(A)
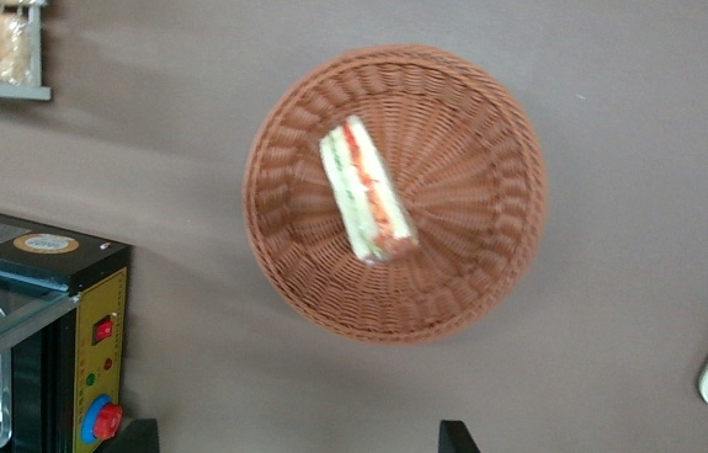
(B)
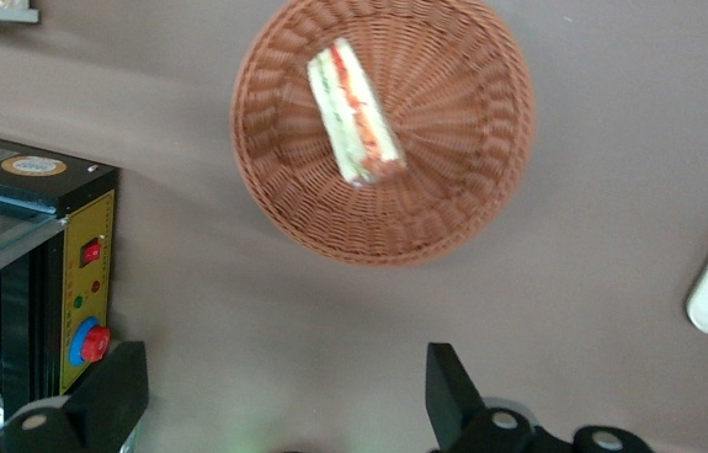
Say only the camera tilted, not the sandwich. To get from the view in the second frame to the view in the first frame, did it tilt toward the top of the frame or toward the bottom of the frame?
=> Toward the top of the frame
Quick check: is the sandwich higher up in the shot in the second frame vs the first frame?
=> Yes
